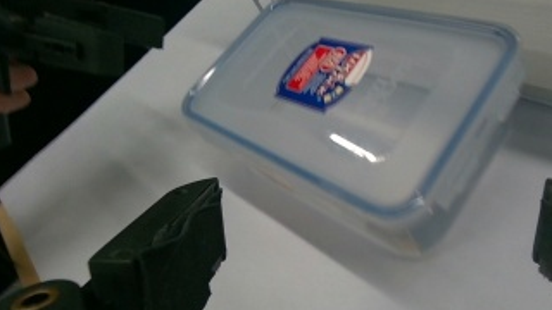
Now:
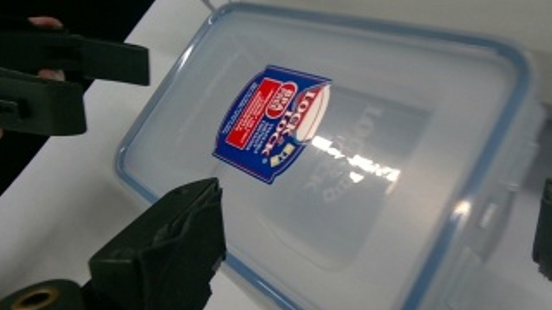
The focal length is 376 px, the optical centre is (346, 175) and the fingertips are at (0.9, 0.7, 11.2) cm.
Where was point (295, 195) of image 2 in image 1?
[343, 121]
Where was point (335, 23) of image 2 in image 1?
[375, 12]
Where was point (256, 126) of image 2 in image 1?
[311, 76]
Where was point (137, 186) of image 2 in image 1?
[202, 121]
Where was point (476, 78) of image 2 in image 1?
[479, 48]
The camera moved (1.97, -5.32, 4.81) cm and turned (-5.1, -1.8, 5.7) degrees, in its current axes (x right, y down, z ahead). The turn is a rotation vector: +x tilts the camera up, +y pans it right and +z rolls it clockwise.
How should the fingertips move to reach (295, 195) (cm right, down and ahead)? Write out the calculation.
In image 1: (343, 121)
Lens distortion: small
Without the rotation = (343, 121) rotated by (5.1, 1.8, -5.7) degrees = (348, 86)
Parallax in y = 86 - 195 = -109 px
Pixels from centre = 86 - 175 = -89 px
Depth = (focal length * move down - pixels from centre * move ahead) / parallax = (376 * (-5.32) - (-89) * 4.81) / (-109) = (-2000.32 - (-428.09)) / (-109) = -1572.23 / (-109) = 14.4 cm
Right of the camera = (x - centre x) * depth / focal length = (295 - 346) * 14.4 / 376 = -2.0 cm
Down from the camera = (y - centre y) * depth / focal length = (195 - 175) * 14.4 / 376 = 0.8 cm
Offset = (right, down, depth) - fingertips = (-2.0, 0.8, 14.4) - (0.9, 0.7, 11.2) = (-2.9, 0.1, 3.2) cm
Would the fingertips close on that exact spot? no
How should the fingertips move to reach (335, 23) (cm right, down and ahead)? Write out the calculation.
In image 1: (375, 12)
Lens distortion: small
Without the rotation = (375, 12) rotated by (5.1, 1.8, -5.7) degrees = (370, -33)
Parallax in y = -33 - 23 = -56 px
Pixels from centre = -33 - 175 = -208 px
Depth = (focal length * move down - pixels from centre * move ahead) / parallax = (376 * (-5.32) - (-208) * 4.81) / (-56) = (-2000.32 - (-1000.48)) / (-56) = -999.84 / (-56) = 17.9 cm
Right of the camera = (x - centre x) * depth / focal length = (335 - 346) * 17.9 / 376 = -0.5 cm
Down from the camera = (y - centre y) * depth / focal length = (23 - 175) * 17.9 / 376 = -7.2 cm
Offset = (right, down, depth) - fingertips = (-0.5, -7.2, 17.9) - (0.9, 0.7, 11.2) = (-1.4, -7.9, 6.7) cm
Would the fingertips close on that exact spot? no
